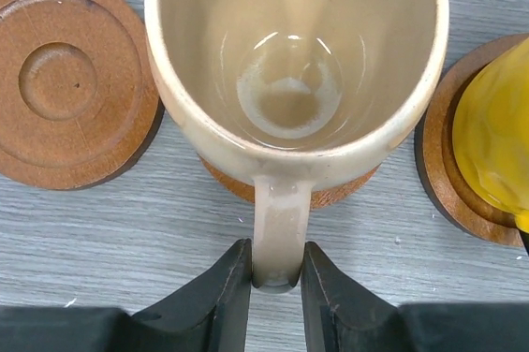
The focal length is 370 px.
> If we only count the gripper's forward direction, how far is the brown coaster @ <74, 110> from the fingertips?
Around 78 millimetres.
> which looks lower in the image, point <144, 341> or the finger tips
Point <144, 341>.
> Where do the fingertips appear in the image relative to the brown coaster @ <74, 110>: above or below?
Below.
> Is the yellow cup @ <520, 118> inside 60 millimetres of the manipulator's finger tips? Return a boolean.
False
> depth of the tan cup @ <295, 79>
Around 176 millimetres.
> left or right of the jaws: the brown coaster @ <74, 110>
Left.
